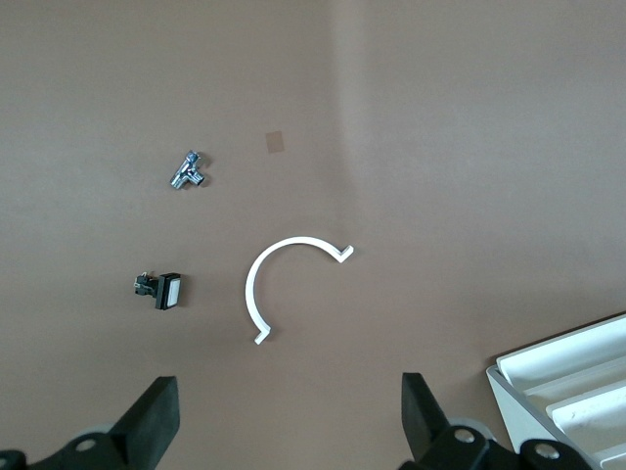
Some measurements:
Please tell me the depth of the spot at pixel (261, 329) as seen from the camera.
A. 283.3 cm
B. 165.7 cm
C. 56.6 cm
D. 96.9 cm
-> C. 56.6 cm
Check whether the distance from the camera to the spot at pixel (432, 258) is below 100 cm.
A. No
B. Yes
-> B. Yes
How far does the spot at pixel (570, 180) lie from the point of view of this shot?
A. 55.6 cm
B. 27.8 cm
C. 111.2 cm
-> A. 55.6 cm
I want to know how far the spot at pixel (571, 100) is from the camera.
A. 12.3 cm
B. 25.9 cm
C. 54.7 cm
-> C. 54.7 cm
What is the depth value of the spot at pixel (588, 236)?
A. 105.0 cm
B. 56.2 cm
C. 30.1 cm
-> B. 56.2 cm
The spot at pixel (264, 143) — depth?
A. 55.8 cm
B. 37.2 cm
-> A. 55.8 cm
